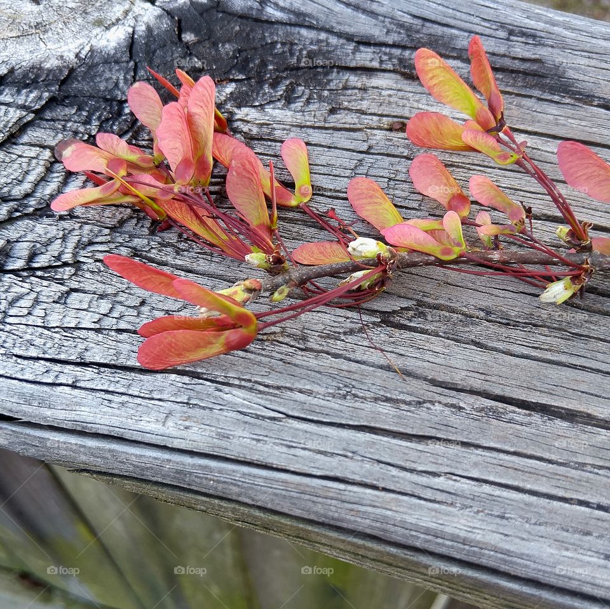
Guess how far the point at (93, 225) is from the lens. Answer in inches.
8.7
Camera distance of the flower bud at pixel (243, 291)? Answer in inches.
7.3
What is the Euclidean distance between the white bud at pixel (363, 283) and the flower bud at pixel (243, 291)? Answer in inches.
1.3
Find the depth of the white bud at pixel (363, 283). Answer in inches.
8.0
